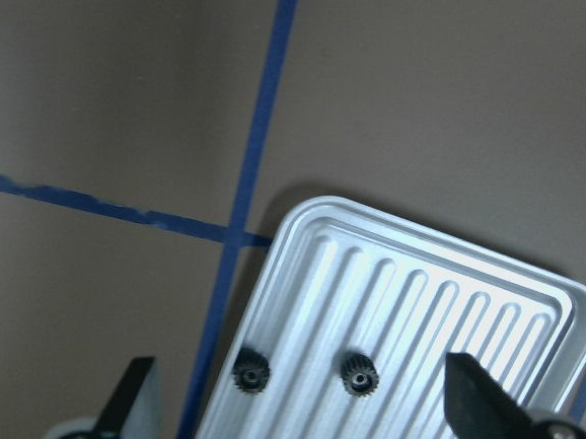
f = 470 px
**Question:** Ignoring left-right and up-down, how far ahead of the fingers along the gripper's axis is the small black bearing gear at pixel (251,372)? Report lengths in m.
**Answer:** 0.116 m

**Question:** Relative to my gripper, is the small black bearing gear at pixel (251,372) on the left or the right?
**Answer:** left

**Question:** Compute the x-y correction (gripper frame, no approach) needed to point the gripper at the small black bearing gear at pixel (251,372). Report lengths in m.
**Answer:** left 0.019 m and down 0.061 m

